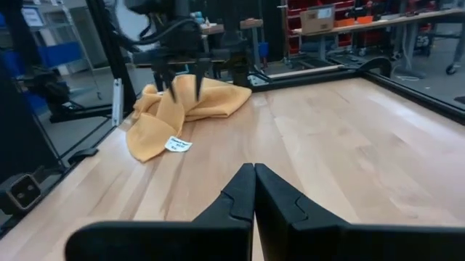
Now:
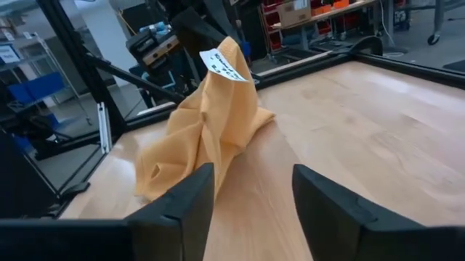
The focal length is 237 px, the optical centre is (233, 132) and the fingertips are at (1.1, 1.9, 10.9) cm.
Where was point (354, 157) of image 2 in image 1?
[339, 164]
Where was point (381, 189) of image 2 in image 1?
[355, 194]
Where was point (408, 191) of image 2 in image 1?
[377, 198]
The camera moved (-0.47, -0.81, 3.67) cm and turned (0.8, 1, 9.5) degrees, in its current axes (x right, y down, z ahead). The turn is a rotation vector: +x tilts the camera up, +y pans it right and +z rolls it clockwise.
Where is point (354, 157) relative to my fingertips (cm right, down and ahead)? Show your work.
Same point in image 1: (339, 164)
Lens distortion: small
With the camera's turn undone = (339, 164) rotated by (-0.8, -1, -9.5) degrees = (338, 150)
Parallax in x = 338 − 354 = -16 px
Pixels from centre = 338 − 233 = 105 px
Depth = (focal length × move right − pixels from centre × move ahead) / parallax = (237 × (-0.47) − 105 × 3.67) / (-16) = (-111.39 − 385.35) / (-16) = -496.74 / (-16) = 31.0 cm
Right of the camera = (x − centre x) × depth / focal length = (354 − 233) × 31.0 / 237 = 15.8 cm
Down from the camera = (y − centre y) × depth / focal length = (157 − 132) × 31.0 / 237 = 3.3 cm
From the fingertips = (right, down, depth) − fingertips = (15.8, 3.3, 31.0) − (1.1, 1.9, 10.9) = (14.7, 1.4, 20.1) cm
Between the fingers? no
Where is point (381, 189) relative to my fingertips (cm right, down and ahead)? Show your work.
Same point in image 1: (355, 194)
Lens distortion: small
With the camera's turn undone = (355, 194) rotated by (-0.8, -1, -9.5) degrees = (359, 176)
Parallax in x = 359 − 381 = -22 px
Pixels from centre = 359 − 233 = 126 px
Depth = (focal length × move right − pixels from centre × move ahead) / parallax = (237 × (-0.47) − 126 × 3.67) / (-22) = (-111.39 − 462.42) / (-22) = -573.81 / (-22) = 26.1 cm
Right of the camera = (x − centre x) × depth / focal length = (381 − 233) × 26.1 / 237 = 16.3 cm
Down from the camera = (y − centre y) × depth / focal length = (189 − 132) × 26.1 / 237 = 6.3 cm
From the fingertips = (right, down, depth) − fingertips = (16.3, 6.3, 26.1) − (1.1, 1.9, 10.9) = (15.2, 4.4, 15.2) cm
Between the fingers? no
